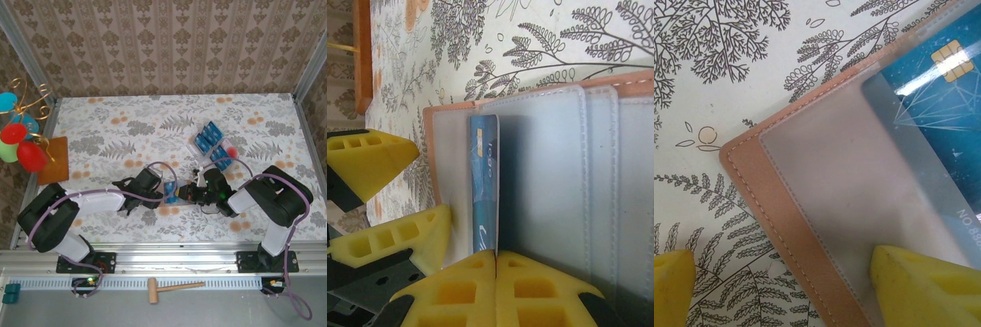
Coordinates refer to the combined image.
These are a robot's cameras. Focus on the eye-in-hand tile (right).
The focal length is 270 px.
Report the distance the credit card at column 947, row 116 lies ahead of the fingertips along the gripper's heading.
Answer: 2.1cm
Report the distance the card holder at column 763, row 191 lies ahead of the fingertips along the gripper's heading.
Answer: 1.7cm
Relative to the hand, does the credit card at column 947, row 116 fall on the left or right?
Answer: right
